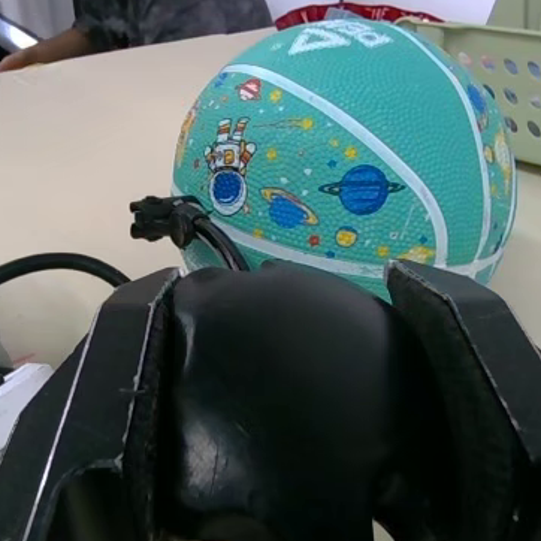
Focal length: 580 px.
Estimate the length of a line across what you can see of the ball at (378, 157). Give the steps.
Real size ≈ 16.0 cm
Edge pixels: (187, 115), (515, 188)
Size in pixels = √((515 − 187)² + (188 − 115)²) = 336 px
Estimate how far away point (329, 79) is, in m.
0.24
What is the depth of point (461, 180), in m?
0.24
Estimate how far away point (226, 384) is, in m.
0.07
